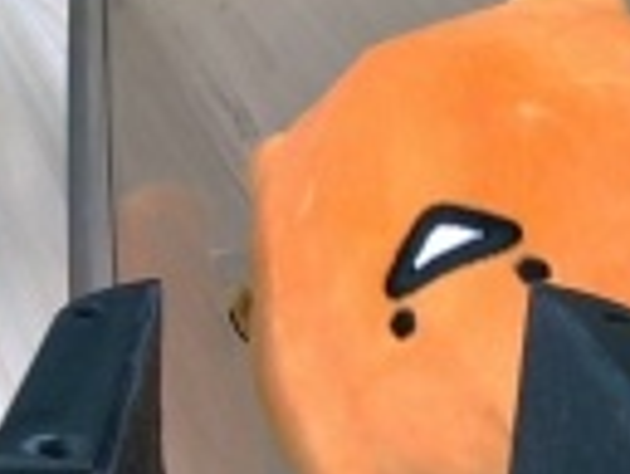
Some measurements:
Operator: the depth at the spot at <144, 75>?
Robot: Roughly 26.5 centimetres.
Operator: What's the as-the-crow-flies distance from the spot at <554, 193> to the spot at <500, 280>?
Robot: Roughly 2.2 centimetres.
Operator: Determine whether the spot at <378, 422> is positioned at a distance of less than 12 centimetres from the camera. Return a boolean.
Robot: False
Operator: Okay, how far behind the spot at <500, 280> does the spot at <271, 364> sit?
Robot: Roughly 3.2 centimetres.
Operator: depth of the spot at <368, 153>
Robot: Roughly 22.9 centimetres.
